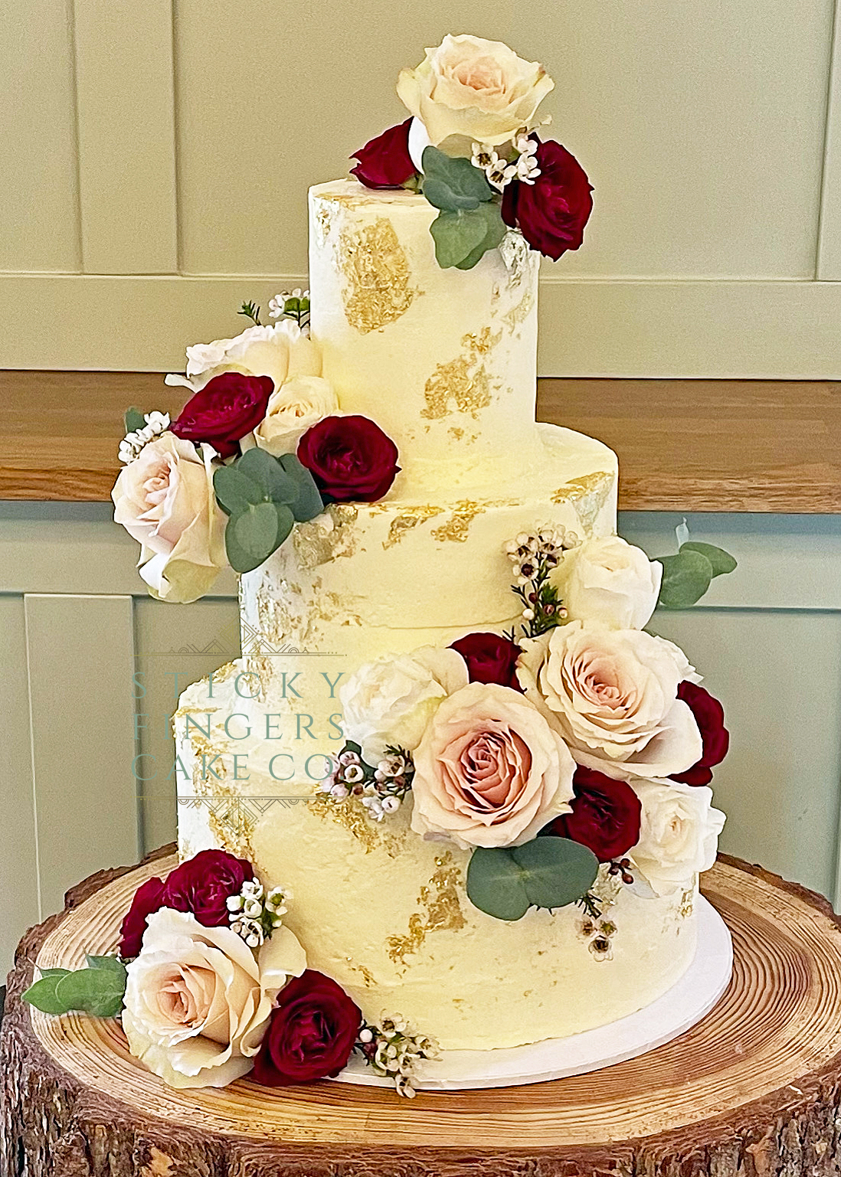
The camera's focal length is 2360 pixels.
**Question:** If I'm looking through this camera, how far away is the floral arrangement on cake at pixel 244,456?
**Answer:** 40.4 inches

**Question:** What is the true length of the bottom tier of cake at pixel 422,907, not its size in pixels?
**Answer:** 9.0 inches

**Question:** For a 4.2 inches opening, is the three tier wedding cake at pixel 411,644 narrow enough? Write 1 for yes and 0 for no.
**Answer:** 0

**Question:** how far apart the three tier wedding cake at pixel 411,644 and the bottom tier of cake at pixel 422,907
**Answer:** 4.7 inches

